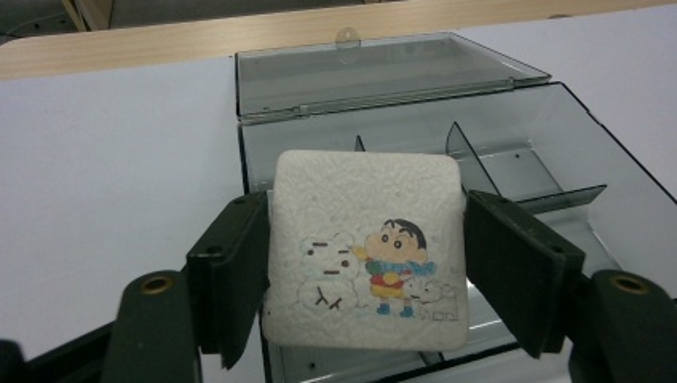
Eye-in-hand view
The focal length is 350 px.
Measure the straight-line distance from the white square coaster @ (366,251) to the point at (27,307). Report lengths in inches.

About 6.6 in, straight-line.

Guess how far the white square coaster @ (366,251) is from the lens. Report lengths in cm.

Looks like 8.9 cm.

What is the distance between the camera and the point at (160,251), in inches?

I'd say 6.9 in.

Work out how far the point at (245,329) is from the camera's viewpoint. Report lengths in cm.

I'd say 7.2 cm.

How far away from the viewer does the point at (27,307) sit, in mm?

Roughly 156 mm from the viewpoint.

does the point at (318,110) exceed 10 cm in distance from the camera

Yep

